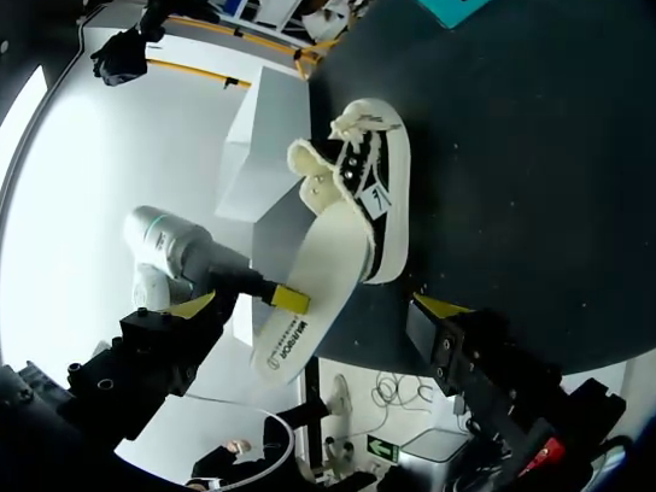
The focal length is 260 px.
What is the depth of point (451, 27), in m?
0.247
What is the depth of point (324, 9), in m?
1.941
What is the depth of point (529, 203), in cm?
16.7
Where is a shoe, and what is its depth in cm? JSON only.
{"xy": [358, 165], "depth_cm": 27.9}
